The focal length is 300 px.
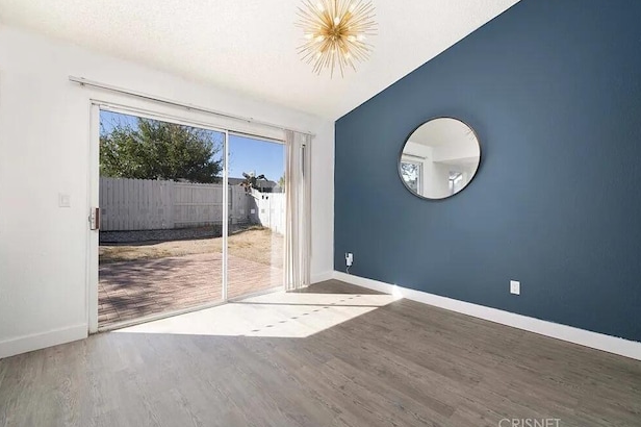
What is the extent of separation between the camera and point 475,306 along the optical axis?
317 centimetres

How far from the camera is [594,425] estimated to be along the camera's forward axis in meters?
1.61

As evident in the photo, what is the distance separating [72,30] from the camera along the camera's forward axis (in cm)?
236

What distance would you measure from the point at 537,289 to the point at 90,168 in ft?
13.7

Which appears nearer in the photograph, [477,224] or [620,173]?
[620,173]

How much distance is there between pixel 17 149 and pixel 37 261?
883 millimetres

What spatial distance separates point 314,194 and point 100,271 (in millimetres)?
2705

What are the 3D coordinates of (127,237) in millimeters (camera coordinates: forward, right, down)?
(2946, -1906, 240)

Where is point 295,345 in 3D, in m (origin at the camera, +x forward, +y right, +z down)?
(2.49, -0.21, 1.09)

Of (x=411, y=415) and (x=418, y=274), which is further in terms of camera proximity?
(x=418, y=274)

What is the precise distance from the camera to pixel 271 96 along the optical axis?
3.68m

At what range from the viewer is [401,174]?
382 centimetres

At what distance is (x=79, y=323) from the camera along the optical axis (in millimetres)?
2559

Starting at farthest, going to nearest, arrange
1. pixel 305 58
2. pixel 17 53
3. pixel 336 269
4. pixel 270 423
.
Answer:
pixel 336 269, pixel 305 58, pixel 17 53, pixel 270 423

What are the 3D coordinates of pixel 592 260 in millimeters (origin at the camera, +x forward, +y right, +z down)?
(2502, 2264, 393)

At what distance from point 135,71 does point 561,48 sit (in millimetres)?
3861

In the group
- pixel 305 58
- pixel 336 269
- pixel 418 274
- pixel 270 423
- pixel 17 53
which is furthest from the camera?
pixel 336 269

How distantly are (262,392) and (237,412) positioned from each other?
213 millimetres

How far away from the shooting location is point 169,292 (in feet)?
10.7

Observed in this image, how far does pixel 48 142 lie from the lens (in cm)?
240

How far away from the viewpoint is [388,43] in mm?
3098

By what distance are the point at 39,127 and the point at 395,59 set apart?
343 cm

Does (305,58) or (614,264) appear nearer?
(614,264)
